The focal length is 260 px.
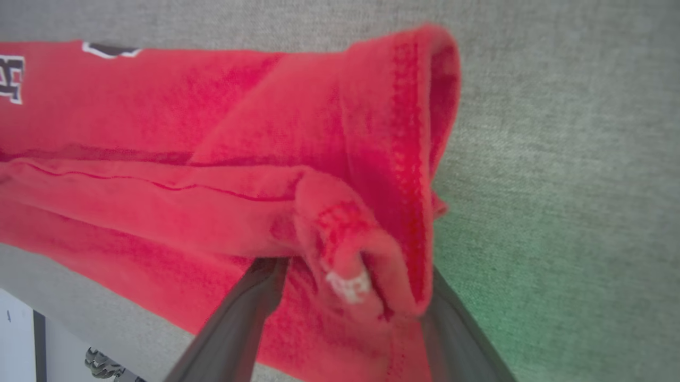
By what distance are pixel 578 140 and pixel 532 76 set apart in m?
0.023

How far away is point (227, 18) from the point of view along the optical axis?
0.103 metres

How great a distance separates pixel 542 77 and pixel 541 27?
0.015m

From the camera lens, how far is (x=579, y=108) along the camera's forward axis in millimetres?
74

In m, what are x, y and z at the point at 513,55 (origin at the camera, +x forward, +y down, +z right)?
(0.078, -0.041, 0.053)

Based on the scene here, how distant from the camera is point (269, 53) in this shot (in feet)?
0.320

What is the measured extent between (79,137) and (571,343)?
236 mm

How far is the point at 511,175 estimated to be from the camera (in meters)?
0.081

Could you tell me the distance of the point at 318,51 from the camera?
9.3 centimetres

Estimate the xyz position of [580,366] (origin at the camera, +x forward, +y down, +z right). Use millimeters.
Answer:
(80, 56, 77)

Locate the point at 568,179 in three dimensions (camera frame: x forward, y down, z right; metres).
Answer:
(0.076, -0.003, 0.068)

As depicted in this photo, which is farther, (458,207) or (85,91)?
(85,91)

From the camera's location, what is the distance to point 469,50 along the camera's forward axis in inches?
3.18

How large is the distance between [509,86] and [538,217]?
0.136 ft

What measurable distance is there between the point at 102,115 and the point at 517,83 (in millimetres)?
180

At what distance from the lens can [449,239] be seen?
3.45 inches

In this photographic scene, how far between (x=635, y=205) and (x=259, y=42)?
134 mm

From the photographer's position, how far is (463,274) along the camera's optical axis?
0.286 ft

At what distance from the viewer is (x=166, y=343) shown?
15.2cm

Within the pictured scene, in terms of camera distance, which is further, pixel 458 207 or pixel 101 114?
pixel 101 114
